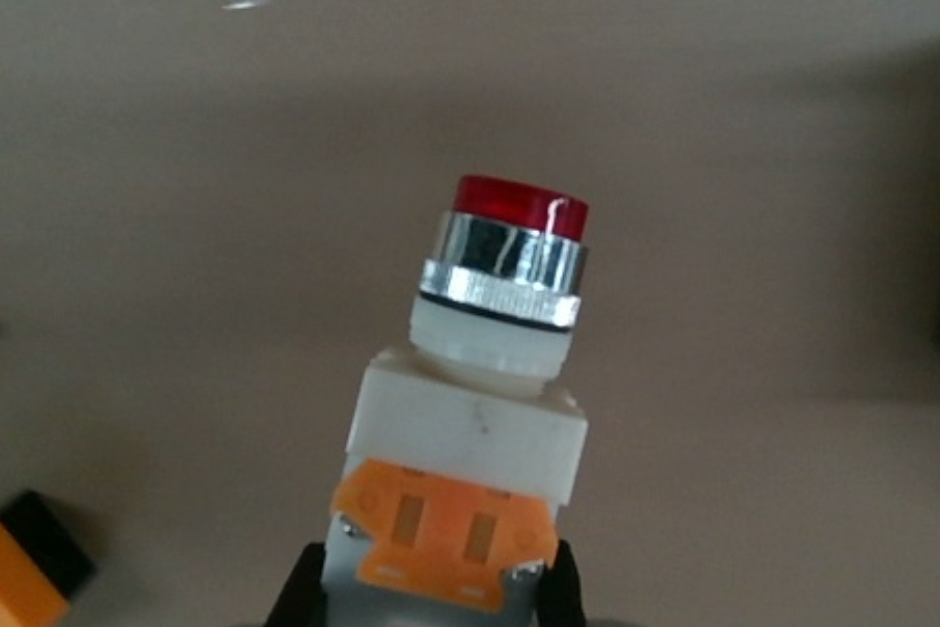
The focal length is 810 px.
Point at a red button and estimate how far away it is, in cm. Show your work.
Pixel: (496, 200)
Edge pixels: (457, 189), (584, 220)
Size in the image = sqrt((584 - 457)^2 + (220 - 189)^2) = 131 px
Real size: about 2.3 cm
Depth = focal length * real size / size in the image = 810 * 2.3 / 131 = 14.2 cm
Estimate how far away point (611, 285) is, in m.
0.415
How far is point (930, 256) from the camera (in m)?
0.390
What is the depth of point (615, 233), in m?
0.406
